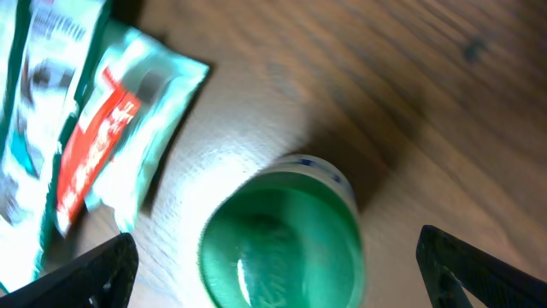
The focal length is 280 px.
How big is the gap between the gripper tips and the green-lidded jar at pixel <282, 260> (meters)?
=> Approximately 0.005 meters.
